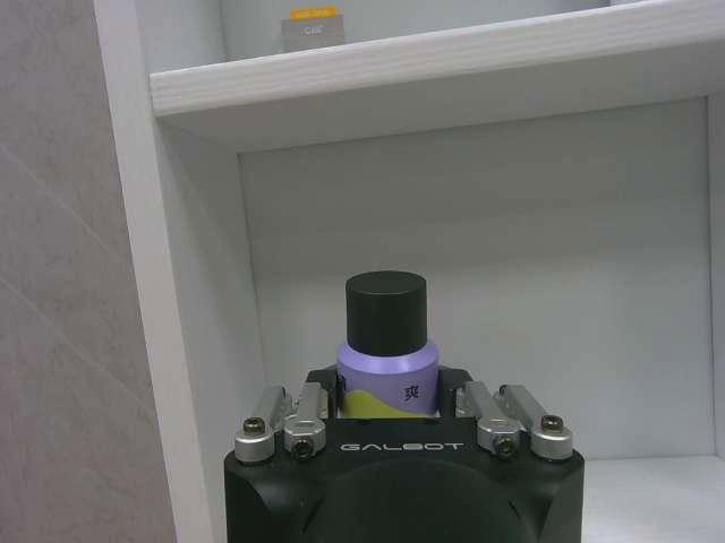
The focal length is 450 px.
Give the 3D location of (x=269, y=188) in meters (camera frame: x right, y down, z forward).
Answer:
(-0.058, -0.054, 0.270)

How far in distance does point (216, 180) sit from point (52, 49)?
16.4 centimetres

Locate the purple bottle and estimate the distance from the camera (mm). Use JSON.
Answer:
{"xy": [386, 360], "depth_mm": 192}

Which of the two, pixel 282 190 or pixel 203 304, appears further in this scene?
pixel 282 190

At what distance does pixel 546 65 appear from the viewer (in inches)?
6.48

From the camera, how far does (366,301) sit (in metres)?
0.191

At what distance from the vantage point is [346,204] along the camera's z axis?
0.879 ft

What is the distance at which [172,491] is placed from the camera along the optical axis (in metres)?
0.189

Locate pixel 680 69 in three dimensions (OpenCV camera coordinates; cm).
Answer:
(13.4, -8.8, 18.5)

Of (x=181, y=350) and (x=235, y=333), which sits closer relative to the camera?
(x=181, y=350)

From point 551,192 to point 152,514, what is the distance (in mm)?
338

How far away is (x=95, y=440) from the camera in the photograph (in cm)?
30.7

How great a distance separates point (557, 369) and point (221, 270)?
202 millimetres

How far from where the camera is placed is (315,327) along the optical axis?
278mm

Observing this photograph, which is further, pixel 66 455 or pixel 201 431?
pixel 66 455

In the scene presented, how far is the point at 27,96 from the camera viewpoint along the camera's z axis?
0.947ft

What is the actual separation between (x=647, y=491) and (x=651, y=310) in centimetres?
9.9

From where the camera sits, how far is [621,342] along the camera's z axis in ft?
0.851
